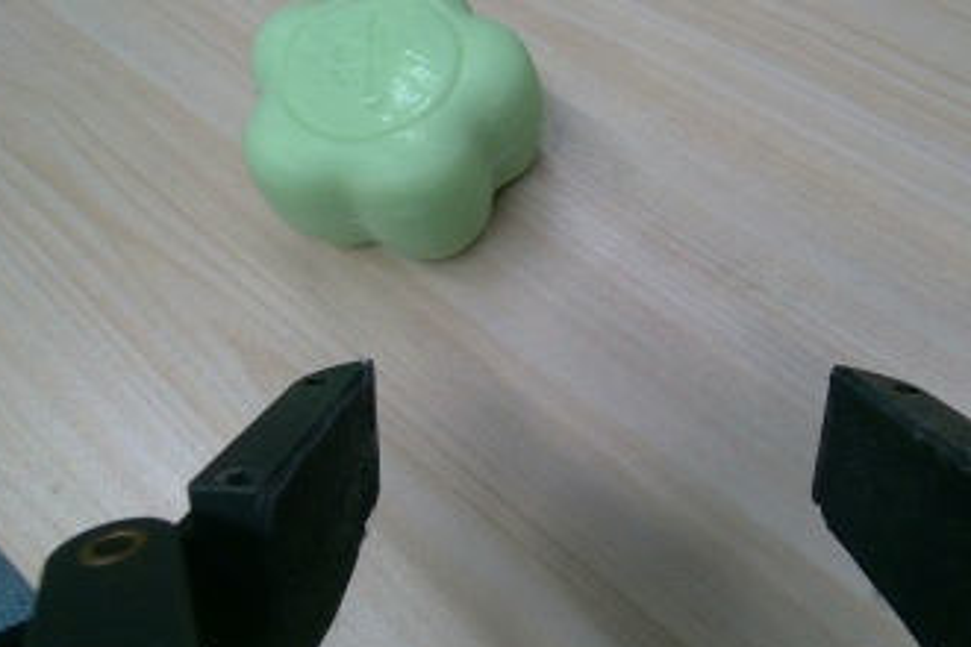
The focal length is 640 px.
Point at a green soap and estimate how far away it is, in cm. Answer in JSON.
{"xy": [395, 124], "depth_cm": 12.6}
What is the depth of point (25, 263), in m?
0.17
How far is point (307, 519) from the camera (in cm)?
7.0
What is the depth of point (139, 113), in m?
0.18
